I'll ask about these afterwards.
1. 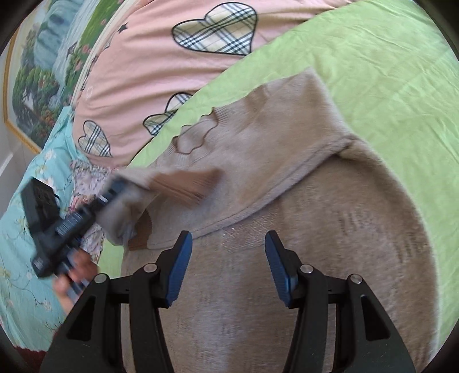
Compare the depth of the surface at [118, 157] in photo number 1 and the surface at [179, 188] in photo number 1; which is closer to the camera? The surface at [179, 188] in photo number 1.
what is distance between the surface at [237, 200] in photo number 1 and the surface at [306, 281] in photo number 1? About 145 mm.
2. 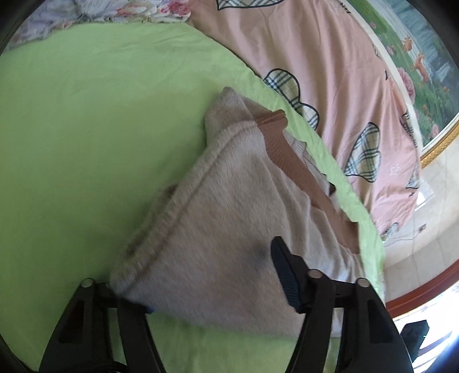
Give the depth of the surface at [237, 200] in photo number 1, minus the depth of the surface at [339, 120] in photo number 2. -185 mm.
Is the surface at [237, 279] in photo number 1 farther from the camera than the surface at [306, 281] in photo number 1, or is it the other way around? The surface at [237, 279] in photo number 1.
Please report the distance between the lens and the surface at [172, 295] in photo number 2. About 84 mm.
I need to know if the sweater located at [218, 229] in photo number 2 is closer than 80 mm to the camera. No.
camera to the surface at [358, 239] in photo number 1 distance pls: About 91 mm.
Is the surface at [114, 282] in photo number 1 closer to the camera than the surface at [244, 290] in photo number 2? Yes.
